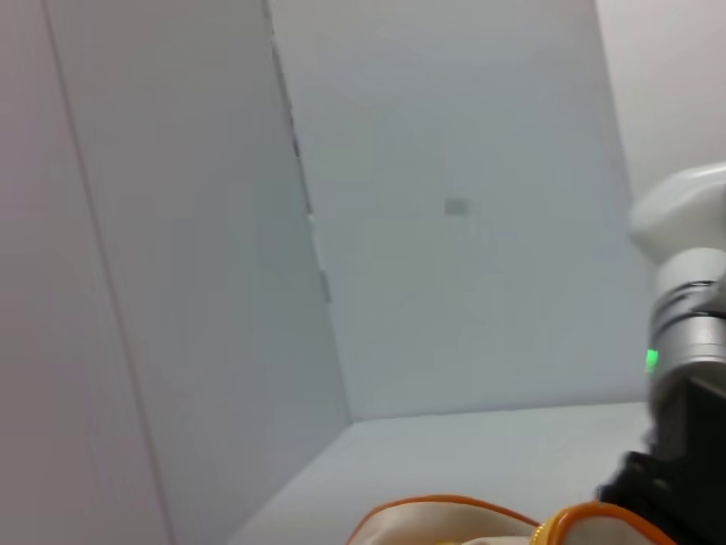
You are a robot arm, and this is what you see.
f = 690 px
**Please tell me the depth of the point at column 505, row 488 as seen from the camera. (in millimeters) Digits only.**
666

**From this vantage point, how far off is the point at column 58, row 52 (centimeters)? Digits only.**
58.4

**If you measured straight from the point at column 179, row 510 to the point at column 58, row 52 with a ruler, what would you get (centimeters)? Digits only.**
40.6

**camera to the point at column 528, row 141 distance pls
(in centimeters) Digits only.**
86.1

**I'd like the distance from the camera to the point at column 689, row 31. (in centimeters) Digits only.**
80.2

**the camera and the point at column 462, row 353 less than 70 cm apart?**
No

